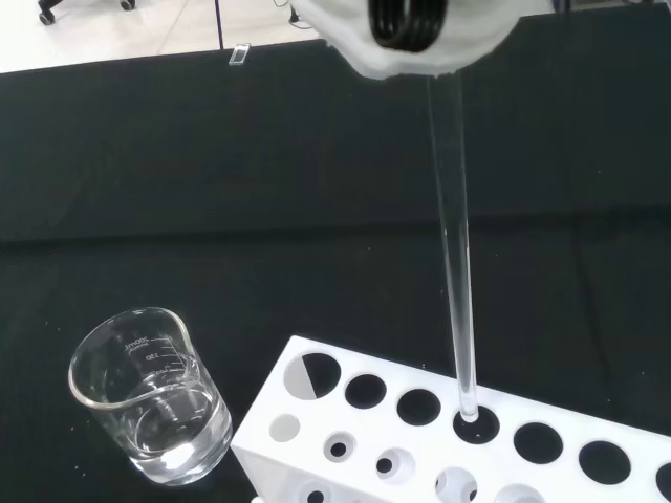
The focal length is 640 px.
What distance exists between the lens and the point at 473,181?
0.567 m

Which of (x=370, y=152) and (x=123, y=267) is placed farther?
(x=370, y=152)

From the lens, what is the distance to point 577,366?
42.5 centimetres

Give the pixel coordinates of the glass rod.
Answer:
(453, 262)

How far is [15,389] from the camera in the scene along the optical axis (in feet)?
1.577

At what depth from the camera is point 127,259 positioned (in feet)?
1.847

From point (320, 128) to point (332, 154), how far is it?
4.9 cm

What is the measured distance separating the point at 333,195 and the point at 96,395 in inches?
11.22

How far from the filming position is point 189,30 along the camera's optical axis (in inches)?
98.86

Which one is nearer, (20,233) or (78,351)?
(78,351)

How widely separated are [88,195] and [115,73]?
0.790 feet

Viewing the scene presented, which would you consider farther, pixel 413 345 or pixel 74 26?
pixel 74 26

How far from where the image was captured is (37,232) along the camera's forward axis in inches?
23.91

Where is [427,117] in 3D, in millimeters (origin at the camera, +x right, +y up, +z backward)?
(89, 135, -642)

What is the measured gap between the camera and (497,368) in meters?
0.432

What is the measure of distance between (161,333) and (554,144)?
38.9cm

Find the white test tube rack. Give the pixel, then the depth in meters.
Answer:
(440, 439), 0.304 meters

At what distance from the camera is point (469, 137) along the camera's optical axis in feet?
2.010

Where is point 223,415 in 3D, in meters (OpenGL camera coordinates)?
(-0.073, -0.104, -0.411)
